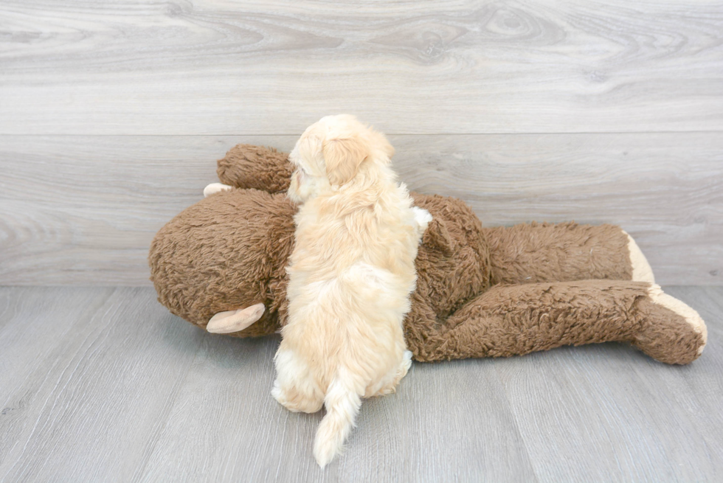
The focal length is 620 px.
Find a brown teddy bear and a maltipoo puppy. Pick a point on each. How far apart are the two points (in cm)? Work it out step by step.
Brown teddy bear: pixel (450, 273), depth ≈ 75.5 cm
Maltipoo puppy: pixel (345, 277), depth ≈ 65.5 cm
Difference in the image plane ≈ 12.4 cm
Depth difference = 75.5 - 65.5 = 10.0 cm
Distance = sqrt(difference in the image plane^2 + depth difference^2) = sqrt(12.4^2 + 10.0^2) = 15.9 cm
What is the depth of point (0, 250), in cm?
92.5
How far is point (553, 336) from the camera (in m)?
0.744
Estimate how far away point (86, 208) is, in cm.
88.8
